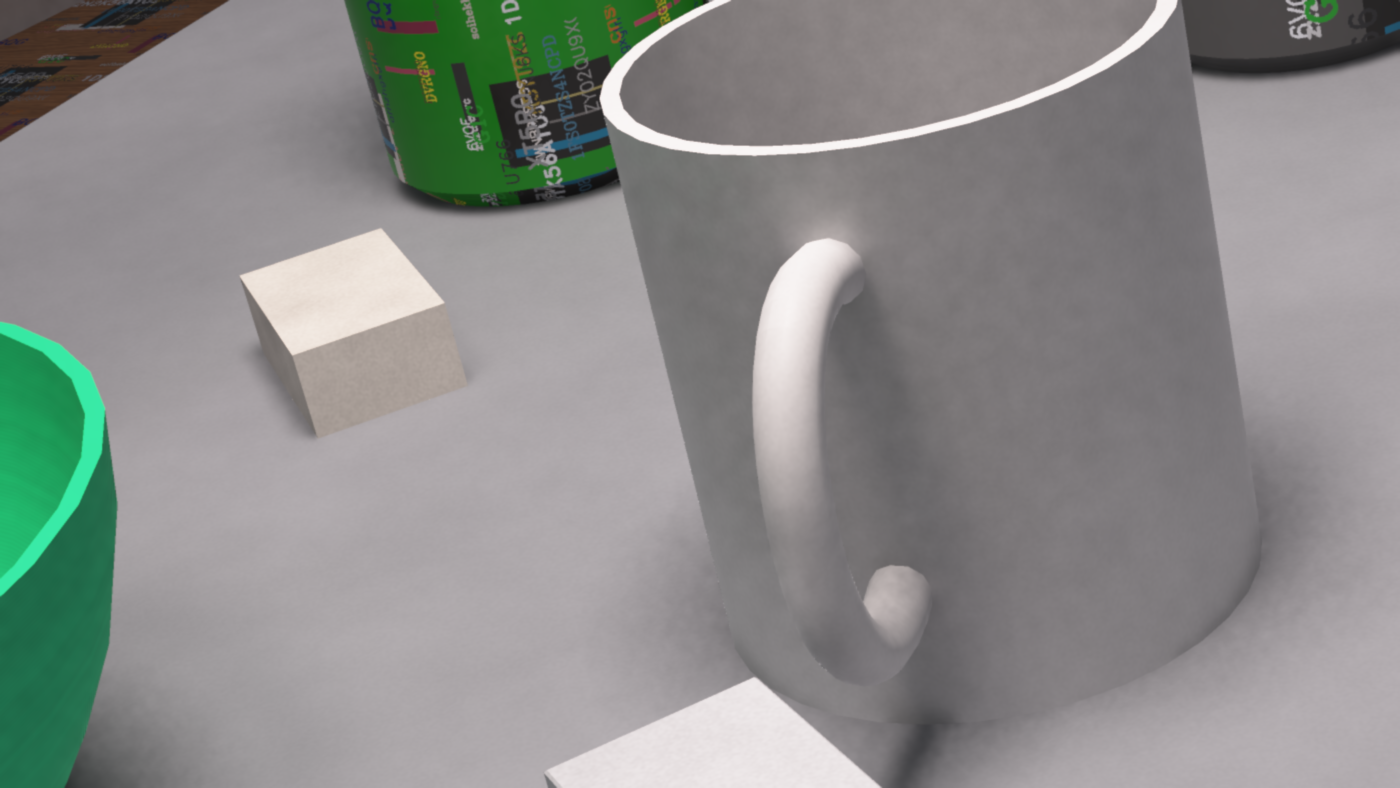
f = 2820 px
Quick one: depth of the block near <353, 332>? [millimetres] Use a full sentence. The camera's distance to the block near <353, 332> comes out to 571mm.
How far into the scene is pixel <1258, 563>, counting from the camera? [millimetres] Use a full sentence. In camera coordinates, pixel <1258, 563> has a depth of 451mm.
Please tell me whether pixel <6, 149> or pixel <1124, 81> is farther from the camera. Use a full sentence. Ranking pixel <6, 149> and pixel <1124, 81> by depth, the farther comes out as pixel <6, 149>.
Give the 3D distance separating the mug near <955, 344> and the block near <353, 332>. [millimetres] Use a full sentence. The distance of the mug near <955, 344> from the block near <353, 332> is about 201mm.
